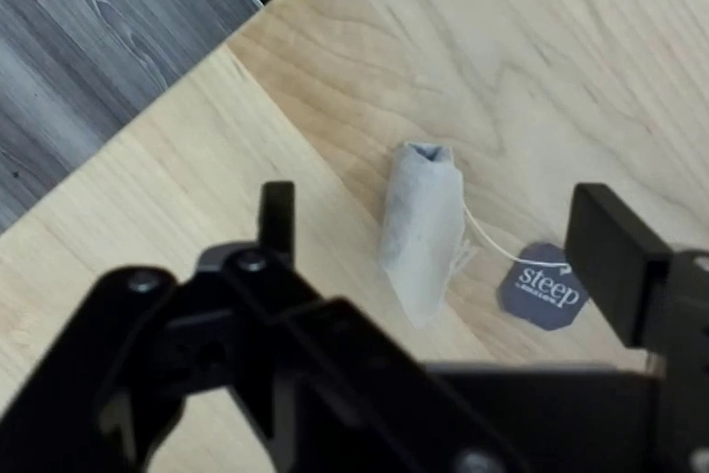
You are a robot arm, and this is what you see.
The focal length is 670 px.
The estimated length of the pale grey-white tea bag is 2.3 in.
